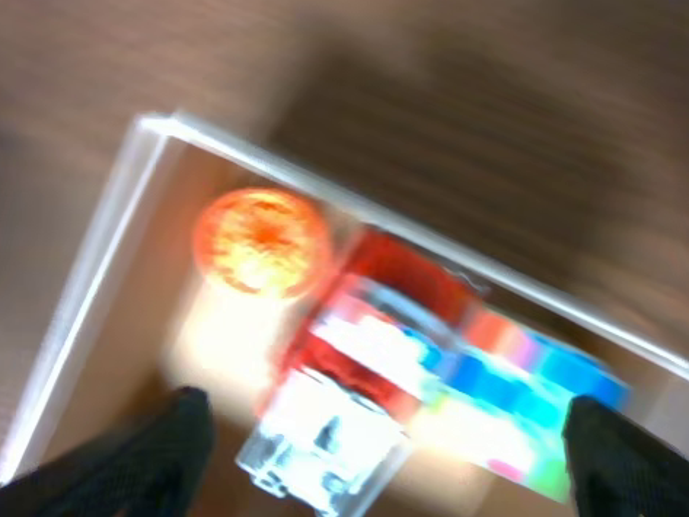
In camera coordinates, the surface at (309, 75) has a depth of 0.230 m.
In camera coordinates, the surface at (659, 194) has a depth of 0.228 m.
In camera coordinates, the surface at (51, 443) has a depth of 0.265 m.
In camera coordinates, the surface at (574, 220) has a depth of 0.232 m.
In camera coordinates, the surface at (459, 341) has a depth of 0.182 m.
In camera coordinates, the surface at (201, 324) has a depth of 0.250 m.
